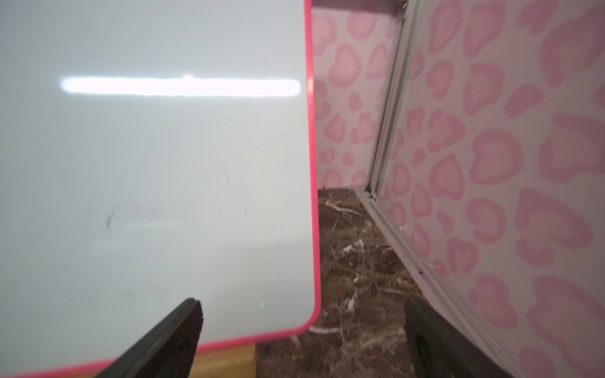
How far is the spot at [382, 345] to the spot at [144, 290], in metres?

0.24 metres

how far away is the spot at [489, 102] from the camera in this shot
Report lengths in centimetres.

28 centimetres

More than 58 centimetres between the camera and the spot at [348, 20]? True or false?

false

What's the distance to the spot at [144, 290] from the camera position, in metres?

0.17 metres

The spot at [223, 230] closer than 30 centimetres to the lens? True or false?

true

